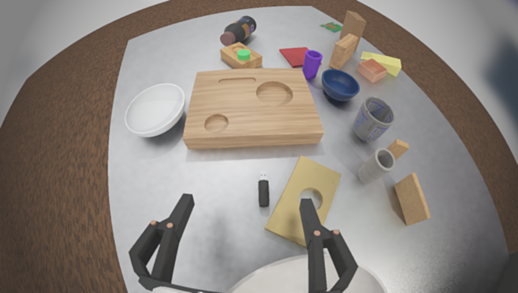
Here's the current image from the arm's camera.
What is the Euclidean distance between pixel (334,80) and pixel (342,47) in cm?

6.9

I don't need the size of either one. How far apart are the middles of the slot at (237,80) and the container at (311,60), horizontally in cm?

13.9

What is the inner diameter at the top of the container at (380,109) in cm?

4.8

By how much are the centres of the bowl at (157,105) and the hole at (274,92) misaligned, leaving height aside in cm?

17.5

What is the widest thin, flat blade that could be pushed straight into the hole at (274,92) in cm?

5.3

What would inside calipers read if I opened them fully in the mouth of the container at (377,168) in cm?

2.4

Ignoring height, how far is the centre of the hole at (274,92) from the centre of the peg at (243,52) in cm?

11.2

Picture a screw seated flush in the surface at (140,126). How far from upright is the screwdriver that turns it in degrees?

30

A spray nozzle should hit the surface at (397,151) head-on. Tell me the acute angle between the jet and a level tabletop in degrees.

0

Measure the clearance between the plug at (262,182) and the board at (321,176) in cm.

0.7

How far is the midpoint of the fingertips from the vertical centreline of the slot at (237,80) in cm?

18.4

